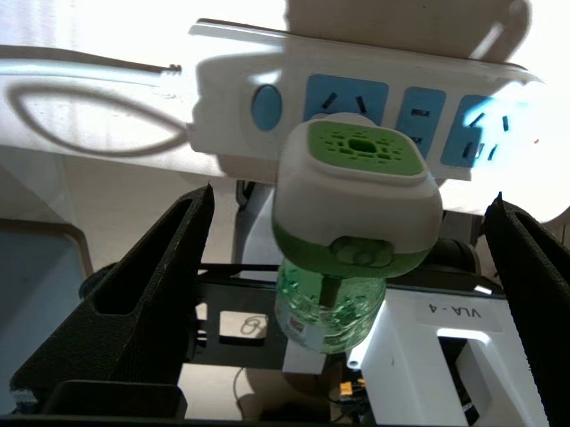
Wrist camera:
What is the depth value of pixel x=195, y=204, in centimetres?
12 centimetres
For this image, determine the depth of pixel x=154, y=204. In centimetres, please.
115 centimetres
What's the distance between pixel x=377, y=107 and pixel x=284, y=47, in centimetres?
5 centimetres
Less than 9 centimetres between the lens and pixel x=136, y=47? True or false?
false
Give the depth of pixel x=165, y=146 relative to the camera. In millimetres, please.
204 millimetres
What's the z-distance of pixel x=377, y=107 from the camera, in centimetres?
17 centimetres
